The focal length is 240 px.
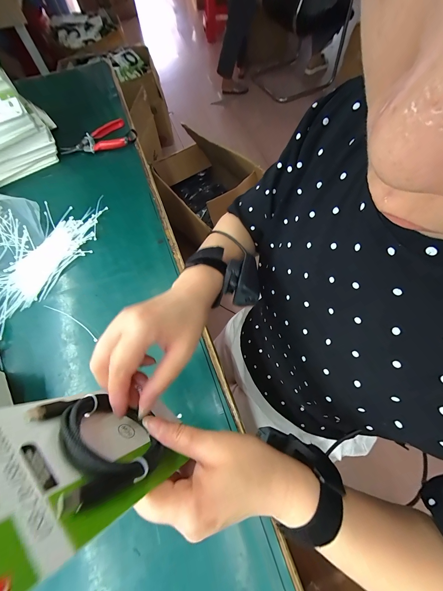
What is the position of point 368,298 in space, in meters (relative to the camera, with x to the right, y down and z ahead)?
(0.119, 0.002, 0.193)

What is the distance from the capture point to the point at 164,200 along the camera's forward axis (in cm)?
109.7

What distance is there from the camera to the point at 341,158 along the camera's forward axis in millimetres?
218

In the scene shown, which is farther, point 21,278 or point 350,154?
point 21,278

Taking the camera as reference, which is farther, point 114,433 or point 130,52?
point 130,52

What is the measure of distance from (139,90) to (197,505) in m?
1.744

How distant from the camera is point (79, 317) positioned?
1.275ft

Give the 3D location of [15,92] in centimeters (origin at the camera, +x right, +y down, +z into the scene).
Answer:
(-43.3, -42.5, 50.1)

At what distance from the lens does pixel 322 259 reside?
237mm

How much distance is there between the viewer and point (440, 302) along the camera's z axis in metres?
0.157

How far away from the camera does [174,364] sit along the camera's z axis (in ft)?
0.681

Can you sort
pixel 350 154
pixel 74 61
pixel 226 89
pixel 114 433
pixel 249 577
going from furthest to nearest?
1. pixel 226 89
2. pixel 74 61
3. pixel 249 577
4. pixel 350 154
5. pixel 114 433

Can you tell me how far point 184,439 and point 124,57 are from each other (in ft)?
6.728

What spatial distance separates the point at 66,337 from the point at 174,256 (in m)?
0.216

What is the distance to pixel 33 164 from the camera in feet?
1.730

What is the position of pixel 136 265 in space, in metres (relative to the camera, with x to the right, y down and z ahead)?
(-0.151, -0.053, 0.424)

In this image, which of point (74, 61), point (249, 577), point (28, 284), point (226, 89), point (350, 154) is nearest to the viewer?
point (350, 154)

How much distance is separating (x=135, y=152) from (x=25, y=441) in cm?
61.9

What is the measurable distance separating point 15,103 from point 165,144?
68.51 inches

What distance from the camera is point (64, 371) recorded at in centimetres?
35.4

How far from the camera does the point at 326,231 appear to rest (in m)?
0.229

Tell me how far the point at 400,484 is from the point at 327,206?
0.478 meters

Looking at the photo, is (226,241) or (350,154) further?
(226,241)
